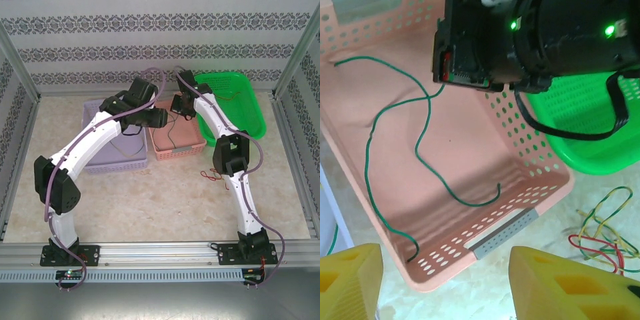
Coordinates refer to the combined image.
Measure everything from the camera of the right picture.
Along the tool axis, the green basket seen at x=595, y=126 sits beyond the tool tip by 32.5 centimetres.
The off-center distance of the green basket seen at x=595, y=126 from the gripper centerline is 23.5 centimetres to the right.
